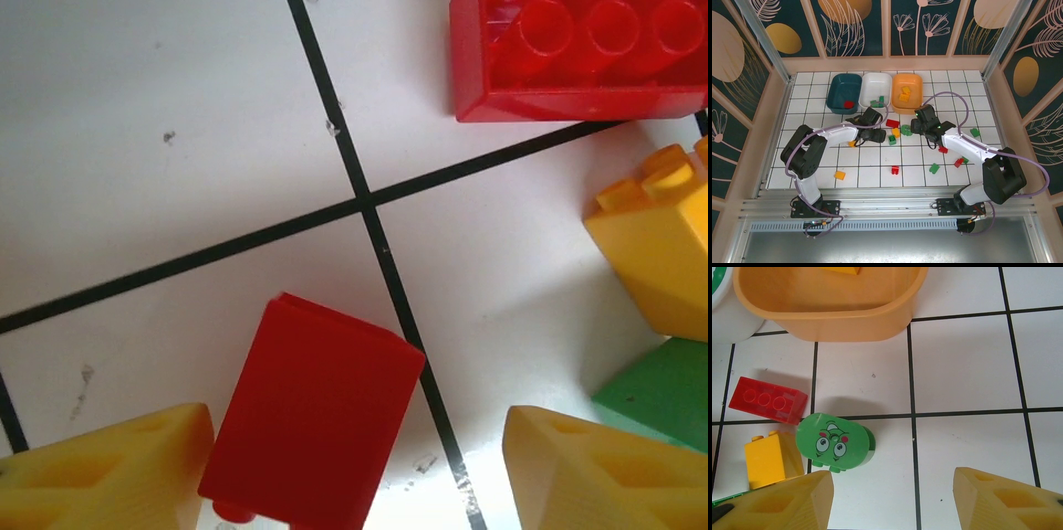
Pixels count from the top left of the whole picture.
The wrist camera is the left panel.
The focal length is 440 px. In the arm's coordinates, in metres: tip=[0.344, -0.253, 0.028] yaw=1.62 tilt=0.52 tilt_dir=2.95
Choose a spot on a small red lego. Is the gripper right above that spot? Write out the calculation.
Small red lego: pixel (310, 415)
Spot straight below the gripper: (358, 426)
Gap right in the picture ≈ -0.011 m
Gap up in the picture ≈ 0.007 m
Picture right, in the arm's axes = (cos(yaw), sin(yaw)) = (cos(1.62), sin(1.62)) = (-0.049, 0.999)
Picture up, in the arm's axes = (-sin(yaw), cos(yaw)) = (-0.999, -0.049)
Move = gap right × picture right + gap up × picture up = -0.011 × (-0.049, 0.999) + 0.007 × (-0.999, -0.049) = (-0.006, -0.011) m
New position = tip + move = (0.344, -0.253) + (-0.006, -0.011) = (0.338, -0.264) m
Distance to move = √((-0.006)² + (-0.011)²) = 0.013 m
Lined up (within 0.02 m)? 0.013 < 0.02, so yes
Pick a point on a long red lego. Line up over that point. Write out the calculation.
Long red lego: pixel (575, 55)
Spot straight below the gripper: (358, 426)
Gap right in the picture ≈ 0.048 m
Gap up in the picture ≈ 0.081 m
Picture right, in the arm's axes = (cos(yaw), sin(yaw)) = (cos(1.62), sin(1.62)) = (-0.049, 0.999)
Picture up, in the arm's axes = (-sin(yaw), cos(yaw)) = (-0.999, -0.049)
Move = gap right × picture right + gap up × picture up = 0.048 × (-0.049, 0.999) + 0.081 × (-0.999, -0.049) = (-0.083, 0.044) m
New position = tip + move = (0.344, -0.253) + (-0.083, 0.044) = (0.261, -0.209) m
Distance to move = √((-0.083)² + 0.044²) = 0.094 m
Lined up to begin with (within 0.02 m)? 0.094 ≥ 0.02, so no
